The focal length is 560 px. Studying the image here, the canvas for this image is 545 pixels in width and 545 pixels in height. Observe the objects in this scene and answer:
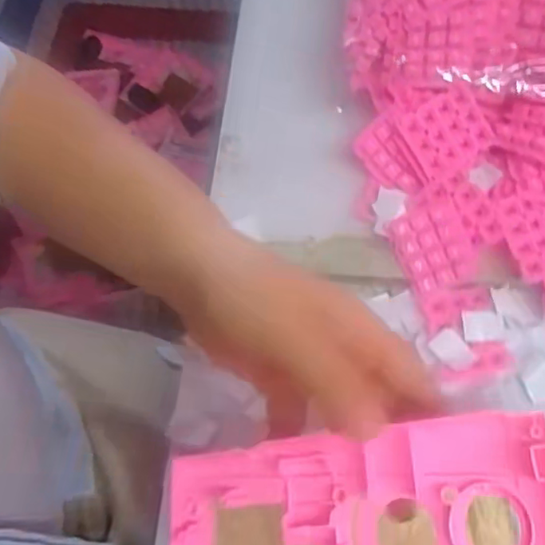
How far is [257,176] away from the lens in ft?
1.420

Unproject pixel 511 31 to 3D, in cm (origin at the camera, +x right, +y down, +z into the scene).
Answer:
(17.7, -17.7, 37.8)

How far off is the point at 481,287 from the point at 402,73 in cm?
16.3

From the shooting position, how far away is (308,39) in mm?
456

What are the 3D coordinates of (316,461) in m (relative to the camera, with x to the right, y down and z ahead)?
(0.022, 0.080, 0.245)

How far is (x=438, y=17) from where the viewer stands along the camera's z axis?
37.7 cm

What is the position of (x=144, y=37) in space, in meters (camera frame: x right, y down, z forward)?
(-0.275, -0.541, 1.310)

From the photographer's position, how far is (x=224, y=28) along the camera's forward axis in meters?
1.245

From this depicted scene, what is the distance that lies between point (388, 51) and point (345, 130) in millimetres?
66

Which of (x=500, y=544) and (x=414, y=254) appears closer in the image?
(x=500, y=544)

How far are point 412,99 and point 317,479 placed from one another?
0.274 meters

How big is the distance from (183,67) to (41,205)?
970 mm

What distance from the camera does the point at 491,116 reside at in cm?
38.7

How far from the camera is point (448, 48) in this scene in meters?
0.378

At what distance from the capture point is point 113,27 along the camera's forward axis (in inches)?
50.41

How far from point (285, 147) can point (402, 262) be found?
13.1 cm

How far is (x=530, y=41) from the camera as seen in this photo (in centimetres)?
37.6

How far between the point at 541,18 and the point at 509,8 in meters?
0.024

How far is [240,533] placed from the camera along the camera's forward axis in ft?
1.076
